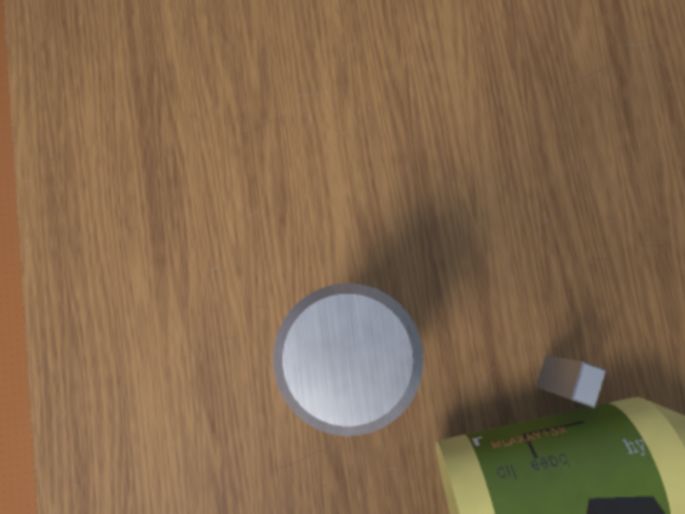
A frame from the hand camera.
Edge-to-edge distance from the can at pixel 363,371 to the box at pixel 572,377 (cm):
8 centimeters
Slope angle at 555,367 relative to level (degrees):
90°
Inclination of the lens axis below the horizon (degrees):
82°
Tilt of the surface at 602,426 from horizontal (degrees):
59°
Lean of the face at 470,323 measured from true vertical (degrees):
90°
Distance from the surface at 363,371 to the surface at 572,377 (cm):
13 centimeters
